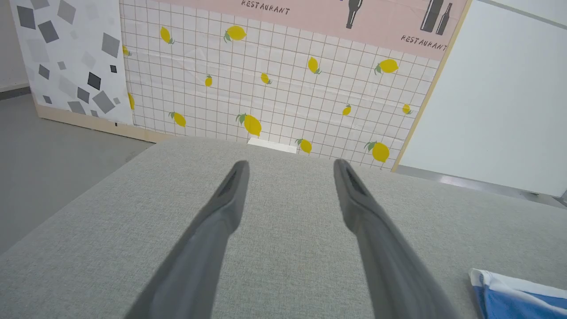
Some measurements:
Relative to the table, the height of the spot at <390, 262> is 0.157 m.
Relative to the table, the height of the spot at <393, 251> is 0.158 m.
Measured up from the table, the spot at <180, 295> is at 0.149 m.
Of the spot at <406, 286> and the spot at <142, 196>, the spot at <406, 286> is higher.
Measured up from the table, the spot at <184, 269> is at 0.150 m.
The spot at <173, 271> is 0.150 m above the table.
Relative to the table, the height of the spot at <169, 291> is 0.150 m.
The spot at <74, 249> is 0.000 m above the table.
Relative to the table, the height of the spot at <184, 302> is 0.147 m.
